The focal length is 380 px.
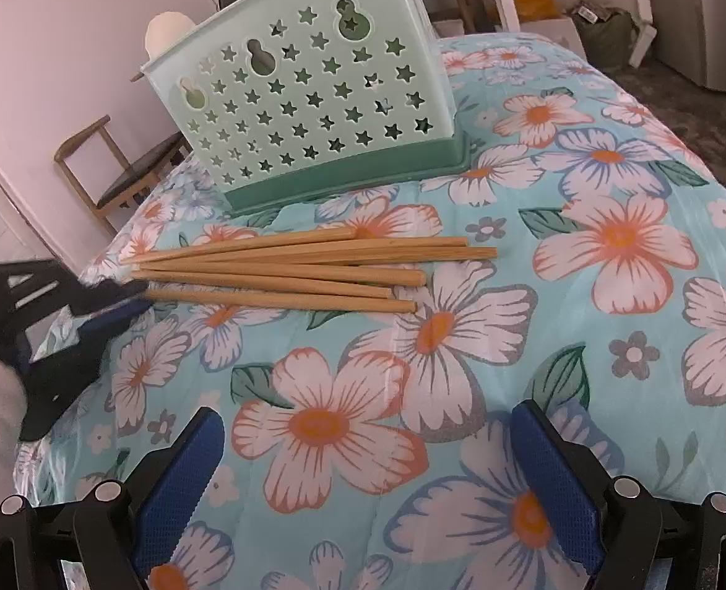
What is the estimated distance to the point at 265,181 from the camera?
0.249 m

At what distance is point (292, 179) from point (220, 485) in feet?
0.628

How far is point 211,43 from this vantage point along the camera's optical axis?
0.173m

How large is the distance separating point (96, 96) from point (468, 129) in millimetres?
1807

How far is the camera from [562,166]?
0.539 ft

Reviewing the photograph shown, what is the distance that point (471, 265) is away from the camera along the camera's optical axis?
0.149 metres

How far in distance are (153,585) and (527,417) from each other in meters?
0.145

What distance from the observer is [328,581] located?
3.32 inches

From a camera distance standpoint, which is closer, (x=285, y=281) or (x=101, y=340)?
(x=285, y=281)

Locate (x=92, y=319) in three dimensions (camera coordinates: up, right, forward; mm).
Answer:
(-14, -179, 205)

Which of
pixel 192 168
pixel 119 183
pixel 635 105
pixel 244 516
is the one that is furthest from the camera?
pixel 119 183

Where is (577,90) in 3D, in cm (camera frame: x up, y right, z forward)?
(15.0, 15.3, 21.4)

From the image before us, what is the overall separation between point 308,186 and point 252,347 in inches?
4.89

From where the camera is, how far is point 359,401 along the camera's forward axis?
0.125m

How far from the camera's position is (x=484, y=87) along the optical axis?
0.825 ft

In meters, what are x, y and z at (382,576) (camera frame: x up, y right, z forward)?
(-0.075, 0.005, 0.081)

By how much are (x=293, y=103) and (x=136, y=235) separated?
18.6 cm

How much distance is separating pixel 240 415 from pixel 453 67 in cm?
32.3

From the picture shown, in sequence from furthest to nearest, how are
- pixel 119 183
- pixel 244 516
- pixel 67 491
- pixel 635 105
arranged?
pixel 119 183
pixel 635 105
pixel 67 491
pixel 244 516

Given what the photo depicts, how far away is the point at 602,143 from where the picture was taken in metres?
0.162

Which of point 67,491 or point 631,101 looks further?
point 631,101

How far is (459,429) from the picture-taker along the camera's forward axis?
0.105m

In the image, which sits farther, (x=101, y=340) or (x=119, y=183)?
(x=119, y=183)
